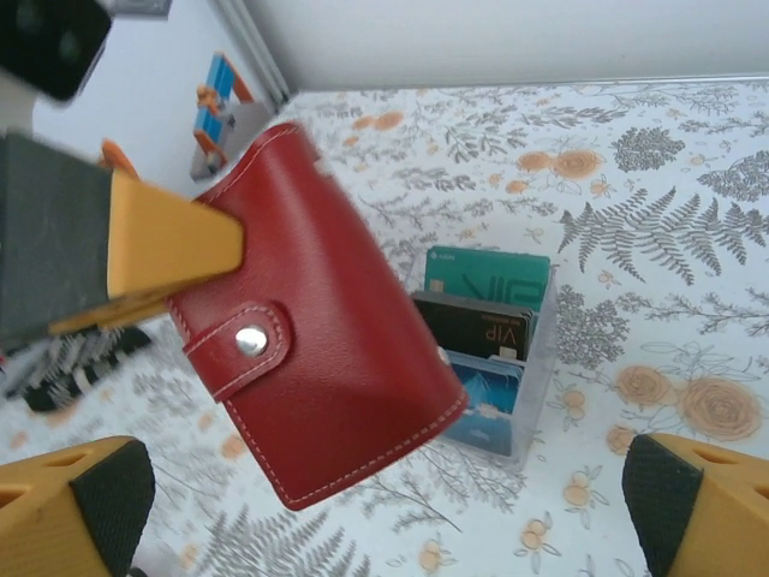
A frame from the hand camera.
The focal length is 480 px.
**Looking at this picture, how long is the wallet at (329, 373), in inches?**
I'd guess 4.1 inches.

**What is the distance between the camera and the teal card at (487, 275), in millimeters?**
Maybe 321 millimeters.

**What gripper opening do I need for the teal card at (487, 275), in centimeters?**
Just about 3.3 centimeters.

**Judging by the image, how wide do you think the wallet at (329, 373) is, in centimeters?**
I'd say 6.9 centimeters.

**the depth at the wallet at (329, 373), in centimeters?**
About 14.2 centimeters.

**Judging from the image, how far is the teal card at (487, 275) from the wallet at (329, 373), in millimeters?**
Roughly 202 millimeters in a straight line.

